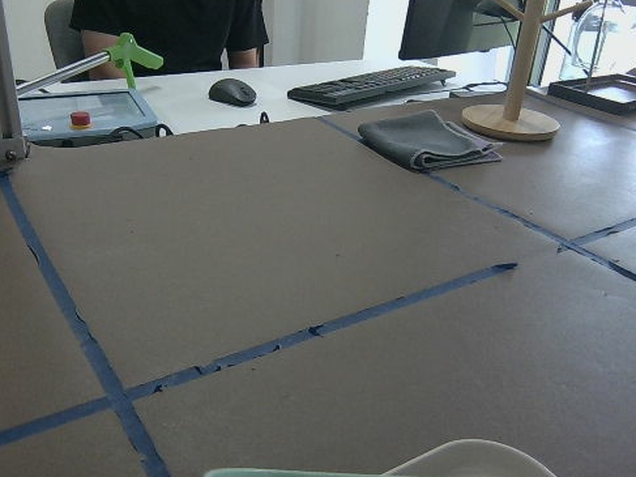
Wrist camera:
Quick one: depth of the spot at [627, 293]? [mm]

roughly 469 millimeters

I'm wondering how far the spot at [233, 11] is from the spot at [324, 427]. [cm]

roughly 152.2 centimeters

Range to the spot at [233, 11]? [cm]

roughly 164.2 centimeters

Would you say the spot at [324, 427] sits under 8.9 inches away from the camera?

no

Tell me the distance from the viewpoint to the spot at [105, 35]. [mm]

roughly 1498 millimeters

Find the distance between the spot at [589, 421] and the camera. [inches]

roughly 13.4 inches

